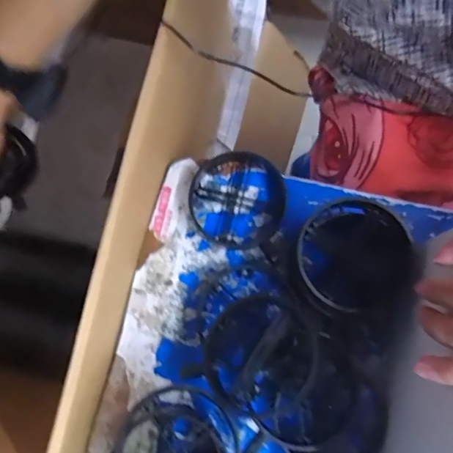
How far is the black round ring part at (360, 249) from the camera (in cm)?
40.3
